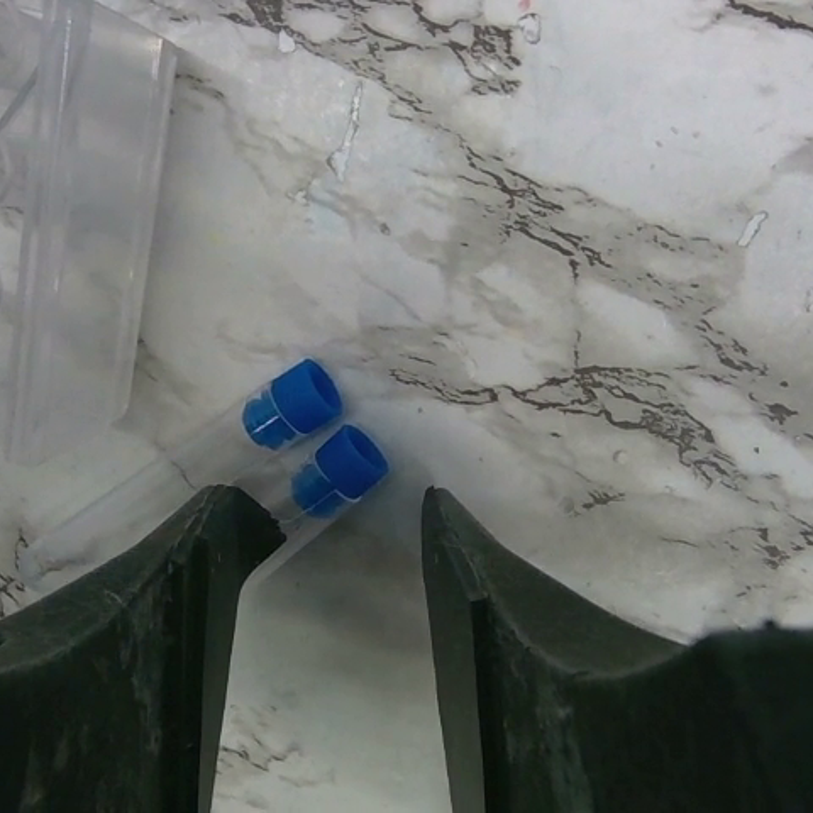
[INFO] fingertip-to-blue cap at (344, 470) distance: 0.4 in.
